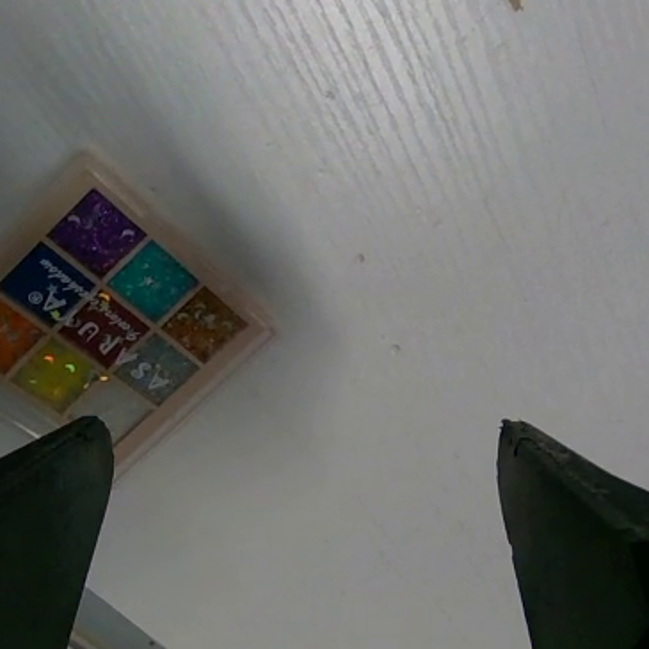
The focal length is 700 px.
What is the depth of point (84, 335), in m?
0.190
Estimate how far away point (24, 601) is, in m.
0.108
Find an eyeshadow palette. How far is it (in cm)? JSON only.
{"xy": [93, 315], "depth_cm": 18.9}
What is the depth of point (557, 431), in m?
0.263
